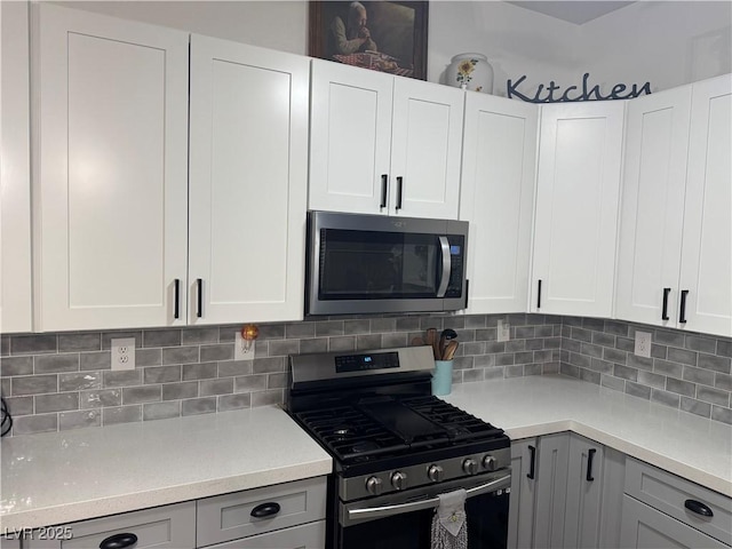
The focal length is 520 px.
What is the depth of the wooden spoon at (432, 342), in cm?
256.4
